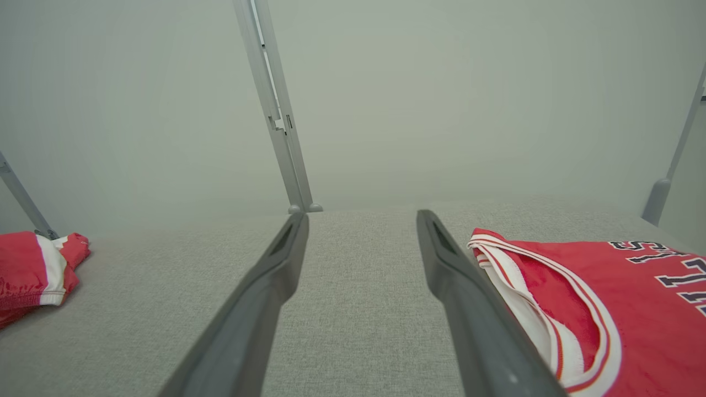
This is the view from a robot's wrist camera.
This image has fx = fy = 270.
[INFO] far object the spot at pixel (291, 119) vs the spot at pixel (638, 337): The spot at pixel (291, 119)
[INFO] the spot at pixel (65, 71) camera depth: 28 in
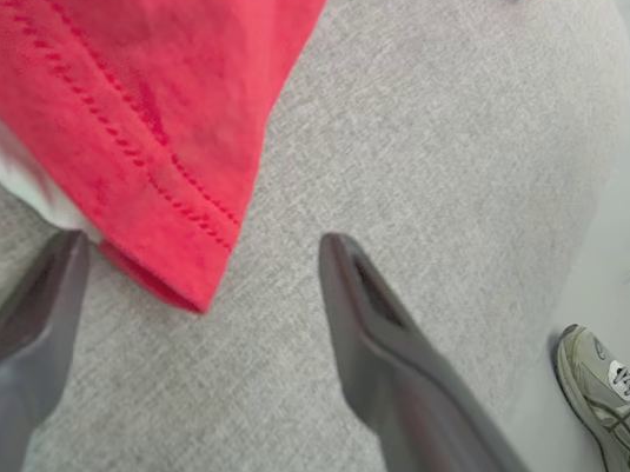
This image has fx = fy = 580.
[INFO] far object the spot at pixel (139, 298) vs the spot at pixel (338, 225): The spot at pixel (338, 225)
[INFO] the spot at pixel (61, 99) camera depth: 3 in
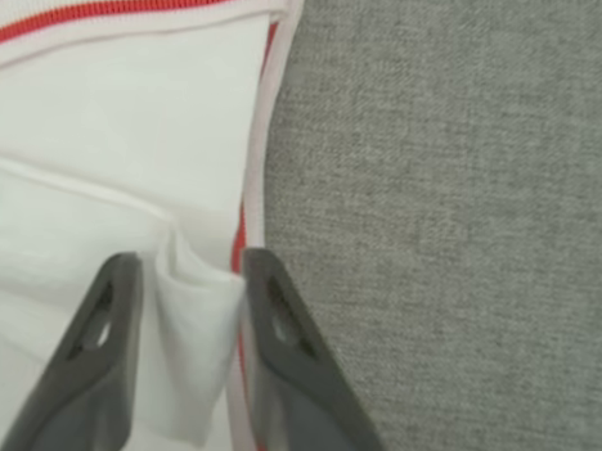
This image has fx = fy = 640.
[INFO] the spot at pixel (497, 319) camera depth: 6 in
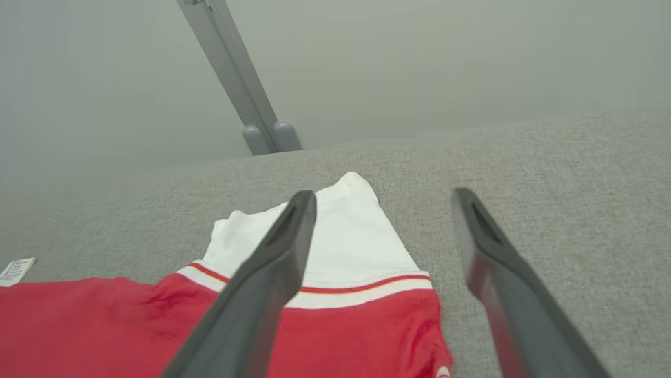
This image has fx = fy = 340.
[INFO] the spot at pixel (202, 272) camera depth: 9 in
